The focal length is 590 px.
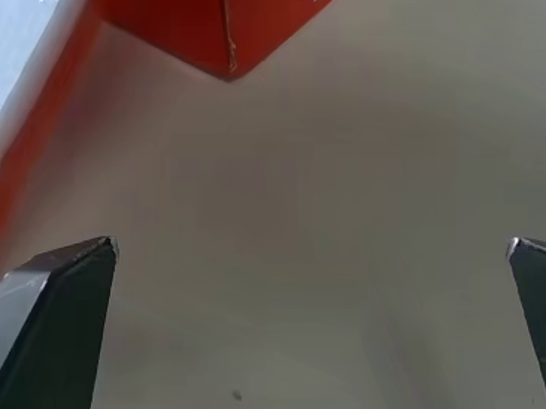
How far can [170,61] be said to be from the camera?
23.7 cm

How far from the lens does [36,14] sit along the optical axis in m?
0.146

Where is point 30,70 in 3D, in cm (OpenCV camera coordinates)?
(-6.0, -3.3, 14.6)

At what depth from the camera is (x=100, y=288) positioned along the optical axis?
96 mm

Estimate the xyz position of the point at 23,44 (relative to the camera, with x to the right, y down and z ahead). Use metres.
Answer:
(-0.062, -0.040, 0.146)

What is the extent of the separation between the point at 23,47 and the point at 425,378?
0.421ft

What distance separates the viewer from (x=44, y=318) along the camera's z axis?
0.232ft

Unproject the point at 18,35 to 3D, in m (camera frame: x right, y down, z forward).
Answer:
(-0.064, -0.042, 0.147)

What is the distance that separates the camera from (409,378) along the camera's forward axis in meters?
0.141

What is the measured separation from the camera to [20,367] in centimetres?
6.5

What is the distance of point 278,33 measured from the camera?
0.226 meters

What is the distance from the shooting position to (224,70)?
21.8 cm

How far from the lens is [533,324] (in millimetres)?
97

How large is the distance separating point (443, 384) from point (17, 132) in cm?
12.4

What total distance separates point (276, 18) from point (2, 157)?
0.114m
